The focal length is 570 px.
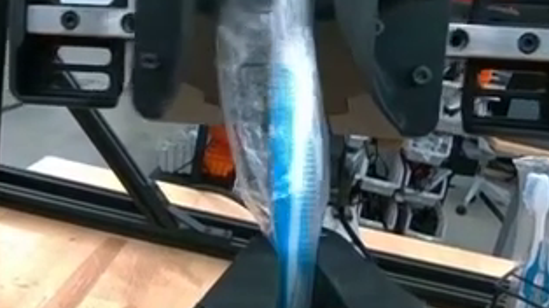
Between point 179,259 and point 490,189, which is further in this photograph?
point 490,189

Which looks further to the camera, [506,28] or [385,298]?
[506,28]

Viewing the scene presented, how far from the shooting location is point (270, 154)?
97 millimetres

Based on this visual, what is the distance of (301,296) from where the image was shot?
0.092 metres

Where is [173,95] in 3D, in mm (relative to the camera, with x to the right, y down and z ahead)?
(-28, -16, 153)

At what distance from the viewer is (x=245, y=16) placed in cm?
10.1

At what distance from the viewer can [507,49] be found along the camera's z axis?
17.6 cm

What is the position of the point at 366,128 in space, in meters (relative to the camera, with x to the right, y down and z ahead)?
(0.025, -0.007, 0.157)

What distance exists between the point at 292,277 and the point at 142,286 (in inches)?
18.24

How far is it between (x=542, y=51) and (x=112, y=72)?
13.9 centimetres

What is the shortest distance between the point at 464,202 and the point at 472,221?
176 mm

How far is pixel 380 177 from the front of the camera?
2.390 m

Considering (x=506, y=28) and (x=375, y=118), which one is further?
(x=506, y=28)

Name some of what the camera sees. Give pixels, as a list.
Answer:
- wrapped toothbrush [285,303]

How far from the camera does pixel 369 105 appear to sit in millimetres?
145

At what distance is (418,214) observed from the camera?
7.970 feet

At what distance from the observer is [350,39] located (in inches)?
4.79

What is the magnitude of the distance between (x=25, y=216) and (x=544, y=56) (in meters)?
0.569
